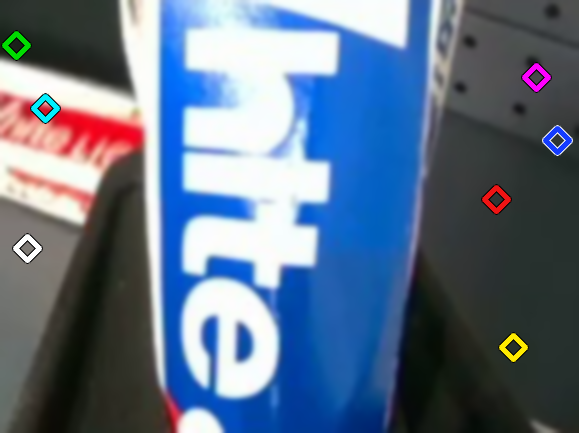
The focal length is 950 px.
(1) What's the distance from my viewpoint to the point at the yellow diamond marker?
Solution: Somewhere near 31.7 cm.
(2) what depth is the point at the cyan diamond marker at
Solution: Maybe 32.4 cm.
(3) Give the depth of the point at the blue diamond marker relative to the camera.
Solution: The point at the blue diamond marker sits about 36.6 cm away.
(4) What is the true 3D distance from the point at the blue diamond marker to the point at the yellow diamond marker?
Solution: Straight line: 9.0 cm.
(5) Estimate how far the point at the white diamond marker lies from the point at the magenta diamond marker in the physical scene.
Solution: Close to 19.2 cm.
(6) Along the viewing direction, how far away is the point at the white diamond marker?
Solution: The depth is 33.4 cm.
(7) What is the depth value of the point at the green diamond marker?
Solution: Roughly 40.0 cm.
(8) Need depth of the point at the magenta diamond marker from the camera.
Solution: The depth is 35.2 cm.
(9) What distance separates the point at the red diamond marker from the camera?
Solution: Close to 35.5 cm.
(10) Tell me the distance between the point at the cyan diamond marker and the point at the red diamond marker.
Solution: ~16.4 cm
